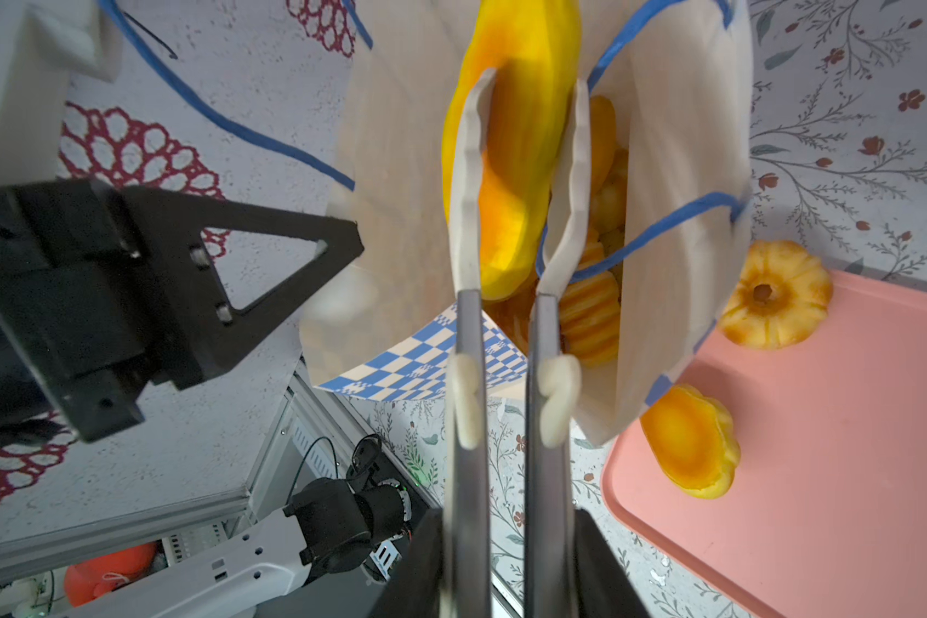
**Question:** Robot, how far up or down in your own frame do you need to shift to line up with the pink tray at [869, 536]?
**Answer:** 0.175 m down

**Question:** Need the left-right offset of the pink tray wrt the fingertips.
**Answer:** 0.275 m to the right

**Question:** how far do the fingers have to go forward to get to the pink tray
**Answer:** roughly 0.115 m

